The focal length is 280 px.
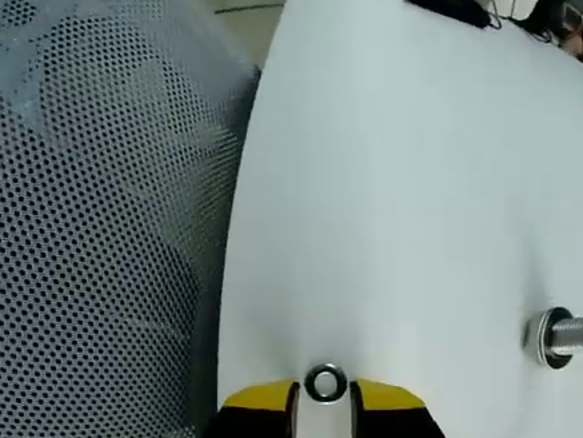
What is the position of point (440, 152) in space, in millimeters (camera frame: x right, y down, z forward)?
(92, -44, 157)

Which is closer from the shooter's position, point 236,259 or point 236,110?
point 236,259

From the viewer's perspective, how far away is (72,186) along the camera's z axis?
0.321ft

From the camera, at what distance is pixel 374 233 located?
0.460 ft

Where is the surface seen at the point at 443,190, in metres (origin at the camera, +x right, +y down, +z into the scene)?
(0.087, -0.019, 0.147)

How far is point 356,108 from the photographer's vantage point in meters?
0.174

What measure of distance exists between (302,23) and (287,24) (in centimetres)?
1.4

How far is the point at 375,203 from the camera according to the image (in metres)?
0.146

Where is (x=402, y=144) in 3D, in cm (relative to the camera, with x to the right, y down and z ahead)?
(6.7, -4.7, 16.1)

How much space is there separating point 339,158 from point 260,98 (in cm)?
7.5

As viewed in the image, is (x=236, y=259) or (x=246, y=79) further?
(x=246, y=79)

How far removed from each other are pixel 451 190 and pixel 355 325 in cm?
9.6

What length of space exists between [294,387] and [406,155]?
0.139 meters

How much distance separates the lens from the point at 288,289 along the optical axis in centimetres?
13.3

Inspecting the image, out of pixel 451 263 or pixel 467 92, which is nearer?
pixel 451 263

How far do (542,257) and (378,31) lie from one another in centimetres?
23.3

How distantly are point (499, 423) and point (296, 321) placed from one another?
5.18 inches

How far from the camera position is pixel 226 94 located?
0.598 feet

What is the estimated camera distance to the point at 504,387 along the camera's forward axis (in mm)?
100

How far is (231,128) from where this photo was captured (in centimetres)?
18.5

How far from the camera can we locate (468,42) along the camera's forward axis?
0.215 metres
